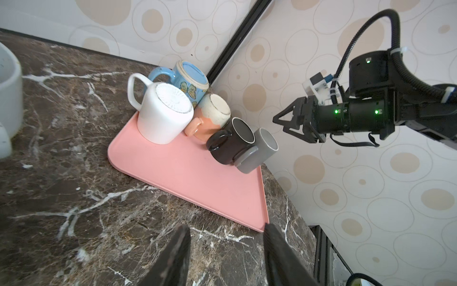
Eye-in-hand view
Prompt: If depth keying removed only the more distant of the grey mug and the handle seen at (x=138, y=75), would the handle disappear from the picture?
(1) no (2) yes
Response: 1

Prompt: With two side-by-side cameras at this spot, which would have the smaller pixel offset between views: the grey mug or the handle?
(1) the handle (2) the grey mug
Response: 2

Prompt: Bucketing x into two bins where bin 0 is the left half, which does the handle fall in, column 1 or column 0?
(1) column 0 (2) column 1
Response: 1

Prompt: Suppose the picture is reflected across a vertical line. Would the handle then sit to the left or right of the grey mug?
(1) left (2) right
Response: 2

Prompt: When handing tools across in bottom-to-top image order, which of the grey mug or the handle passes over first?
(1) the grey mug (2) the handle
Response: 1

Prompt: If this photo were flipped upside down, would the handle appear below the grey mug?
(1) yes (2) no
Response: 1

